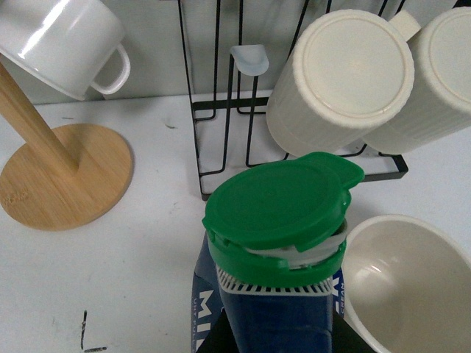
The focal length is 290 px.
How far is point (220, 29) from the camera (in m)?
0.27
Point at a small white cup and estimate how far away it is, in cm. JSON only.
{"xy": [62, 40], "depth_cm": 19.4}
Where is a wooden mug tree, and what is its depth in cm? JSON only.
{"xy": [62, 173], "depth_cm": 28.4}
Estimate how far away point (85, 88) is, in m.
0.22
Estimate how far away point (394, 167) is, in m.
0.33
